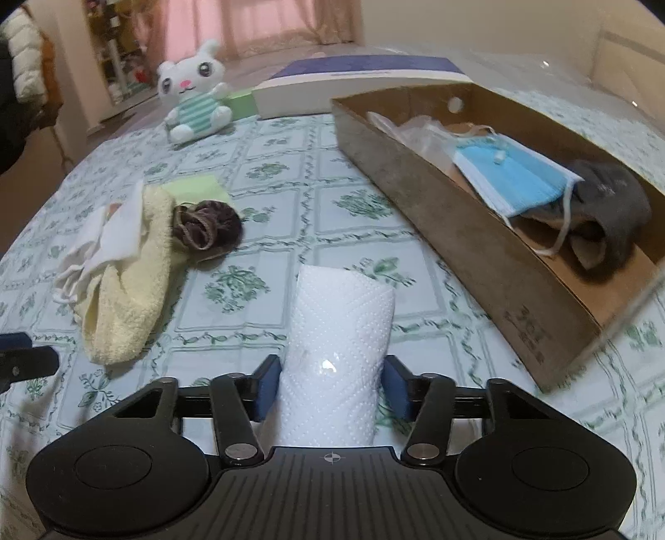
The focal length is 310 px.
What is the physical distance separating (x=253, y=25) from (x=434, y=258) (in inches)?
81.07

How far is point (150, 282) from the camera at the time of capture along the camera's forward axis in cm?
19.5

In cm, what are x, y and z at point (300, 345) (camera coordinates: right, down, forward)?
(-1.4, 2.6, 13.2)

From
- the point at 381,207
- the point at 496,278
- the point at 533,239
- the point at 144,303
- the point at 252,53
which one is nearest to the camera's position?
the point at 496,278

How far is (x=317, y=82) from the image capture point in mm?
408

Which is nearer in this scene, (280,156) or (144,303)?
(144,303)

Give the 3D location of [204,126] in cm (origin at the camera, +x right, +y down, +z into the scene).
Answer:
(-21.4, -26.9, 43.8)

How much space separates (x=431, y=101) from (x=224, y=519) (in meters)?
0.43

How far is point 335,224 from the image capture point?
0.826ft

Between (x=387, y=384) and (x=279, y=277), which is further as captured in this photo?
(x=279, y=277)

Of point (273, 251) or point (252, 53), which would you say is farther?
point (252, 53)

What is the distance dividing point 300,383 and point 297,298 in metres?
0.05

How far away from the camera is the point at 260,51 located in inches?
59.61

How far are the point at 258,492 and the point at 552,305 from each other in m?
0.14

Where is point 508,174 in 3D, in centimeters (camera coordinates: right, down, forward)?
(17.0, -10.9, 25.2)

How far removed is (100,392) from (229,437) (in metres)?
0.18

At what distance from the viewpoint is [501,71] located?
67.7cm

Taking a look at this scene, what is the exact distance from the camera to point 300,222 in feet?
0.85

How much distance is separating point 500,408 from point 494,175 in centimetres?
26.2

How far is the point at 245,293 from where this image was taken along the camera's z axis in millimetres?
213

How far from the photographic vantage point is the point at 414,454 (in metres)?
0.06

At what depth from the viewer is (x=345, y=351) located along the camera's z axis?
12.9 centimetres

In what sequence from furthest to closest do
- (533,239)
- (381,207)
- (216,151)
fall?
1. (216,151)
2. (381,207)
3. (533,239)
